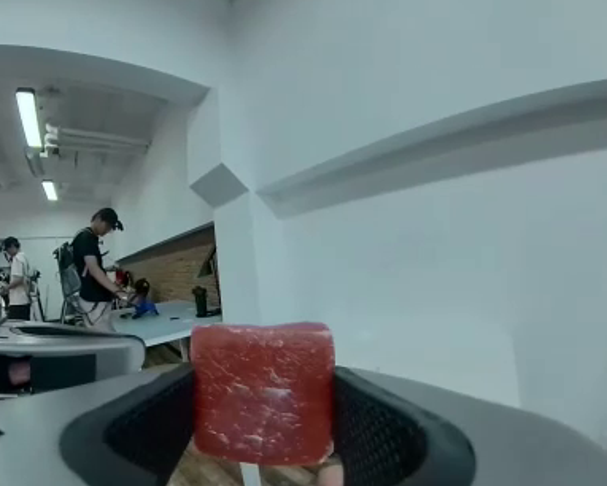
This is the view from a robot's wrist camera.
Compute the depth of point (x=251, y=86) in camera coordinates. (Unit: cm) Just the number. 119.2
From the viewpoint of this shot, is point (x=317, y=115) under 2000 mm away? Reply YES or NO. YES
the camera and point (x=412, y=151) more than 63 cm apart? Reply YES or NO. YES
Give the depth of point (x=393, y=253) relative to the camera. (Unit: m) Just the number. 0.926
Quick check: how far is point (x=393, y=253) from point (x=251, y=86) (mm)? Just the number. 1147
